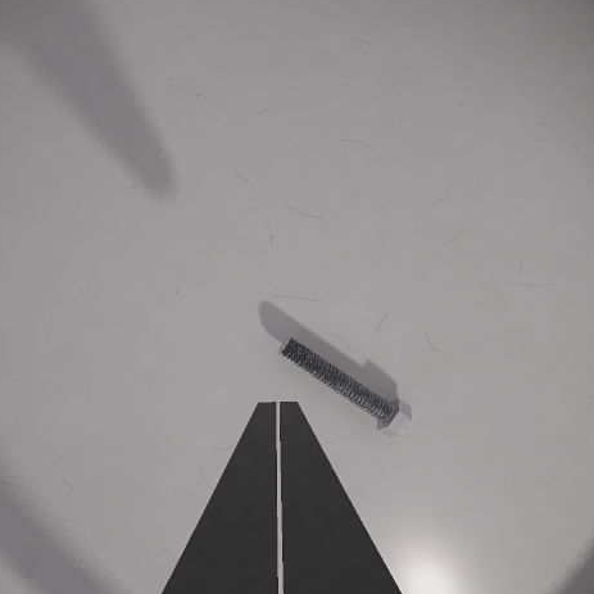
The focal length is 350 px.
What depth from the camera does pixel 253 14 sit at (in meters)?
0.164

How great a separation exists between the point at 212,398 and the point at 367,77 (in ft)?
0.616

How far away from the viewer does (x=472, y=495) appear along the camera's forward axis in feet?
0.547

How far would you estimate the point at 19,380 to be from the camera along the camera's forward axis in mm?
148

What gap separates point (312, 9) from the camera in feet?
0.548

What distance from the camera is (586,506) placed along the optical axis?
17.5 cm

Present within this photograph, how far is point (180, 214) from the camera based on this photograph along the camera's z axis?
0.158m

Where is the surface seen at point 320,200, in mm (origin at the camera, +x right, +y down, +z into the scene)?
(11, -46, 163)

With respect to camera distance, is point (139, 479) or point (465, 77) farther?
point (465, 77)

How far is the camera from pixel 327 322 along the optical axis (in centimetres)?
16.2

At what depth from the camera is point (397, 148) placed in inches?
6.59

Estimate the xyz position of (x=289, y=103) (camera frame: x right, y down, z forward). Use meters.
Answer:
(-0.003, -0.100, 0.164)

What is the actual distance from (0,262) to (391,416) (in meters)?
0.224

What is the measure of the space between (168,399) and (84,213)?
0.104 metres

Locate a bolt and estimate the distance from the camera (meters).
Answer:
[354, 391], 0.151 meters

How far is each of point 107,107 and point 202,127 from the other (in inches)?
2.36
